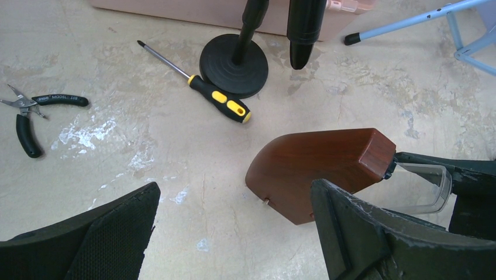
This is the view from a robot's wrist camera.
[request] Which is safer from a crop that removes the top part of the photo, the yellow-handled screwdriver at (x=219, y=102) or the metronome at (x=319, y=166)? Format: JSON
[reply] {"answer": "the metronome"}
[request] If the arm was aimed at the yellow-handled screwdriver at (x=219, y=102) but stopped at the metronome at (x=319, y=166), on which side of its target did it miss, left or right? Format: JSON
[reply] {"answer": "right"}
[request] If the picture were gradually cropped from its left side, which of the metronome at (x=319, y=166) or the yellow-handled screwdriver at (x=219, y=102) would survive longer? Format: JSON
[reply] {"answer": "the metronome"}
